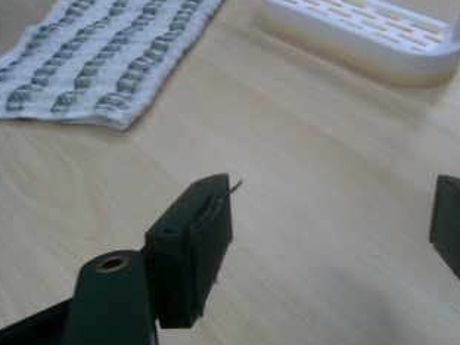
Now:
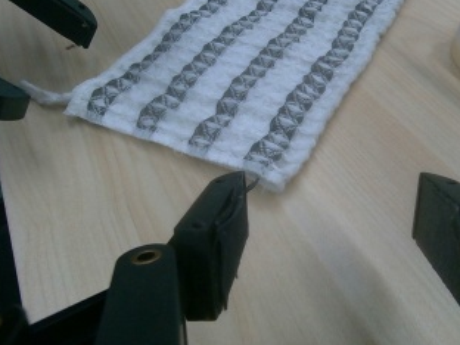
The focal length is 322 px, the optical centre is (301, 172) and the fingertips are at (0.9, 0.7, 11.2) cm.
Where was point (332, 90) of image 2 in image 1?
[168, 57]
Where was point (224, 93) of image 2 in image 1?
[79, 73]
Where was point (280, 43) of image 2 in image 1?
[125, 33]
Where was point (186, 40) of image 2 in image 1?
[46, 44]
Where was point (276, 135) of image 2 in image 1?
[122, 93]
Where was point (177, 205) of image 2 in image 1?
[50, 160]
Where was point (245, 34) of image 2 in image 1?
[97, 32]
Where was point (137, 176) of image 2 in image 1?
[13, 147]
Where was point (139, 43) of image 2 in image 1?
[4, 55]
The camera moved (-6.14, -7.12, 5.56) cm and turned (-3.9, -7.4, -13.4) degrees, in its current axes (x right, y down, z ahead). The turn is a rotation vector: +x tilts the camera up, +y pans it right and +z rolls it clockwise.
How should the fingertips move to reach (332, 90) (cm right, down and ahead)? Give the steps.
Same point in image 1: (168, 57)
Lens distortion: small
Corrected for the turn = (168, 57) rotated by (3.9, 7.4, 13.4) degrees = (243, 14)
Shift in x = 243 − 332 = -89 px
Pixels from centre = 243 − 301 = -58 px
Depth = (focal length × move right − pixels from centre × move ahead) ÷ shift = (322 × (-6.14) − (-58) × 5.56) ÷ (-89) = (-1977.08 − (-322.48)) ÷ (-89) = -1654.6 ÷ (-89) = 18.6 cm
Right of the camera = (x − centre x) × depth ÷ focal length = (332 − 301) × 18.6 ÷ 322 = 1.8 cm
Down from the camera = (y − centre y) × depth ÷ focal length = (90 − 172) × 18.6 ÷ 322 = -4.7 cm
From the fingertips = (right, down, depth) − fingertips = (1.8, -4.7, 18.6) − (0.9, 0.7, 11.2) = (0.9, -5.4, 7.4) cm
Between the fingers? no
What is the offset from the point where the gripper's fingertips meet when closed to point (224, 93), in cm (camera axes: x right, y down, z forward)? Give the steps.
Same point in image 1: (79, 73)
Lens distortion: small
Corrected for the turn = (79, 73) rotated by (3.9, 7.4, 13.4) degrees = (160, 14)
Shift in y = 14 − 93 = -79 px
Pixels from centre = 14 − 172 = -158 px
Depth = (focal length × move down − pixels from centre × move ahead) ÷ shift = (322 × (-7.12) − (-158) × 5.56) ÷ (-79) = (-2292.64 − (-878.48)) ÷ (-79) = -1414.16 ÷ (-79) = 17.9 cm
Right of the camera = (x − centre x) × depth ÷ focal length = (224 − 301) × 17.9 ÷ 322 = -4.3 cm
Down from the camera = (y − centre y) × depth ÷ focal length = (93 − 172) × 17.9 ÷ 322 = -4.4 cm
From the fingertips = (right, down, depth) − fingertips = (-4.3, -4.4, 17.9) − (0.9, 0.7, 11.2) = (-5.2, -5.1, 6.7) cm
Between the fingers? no
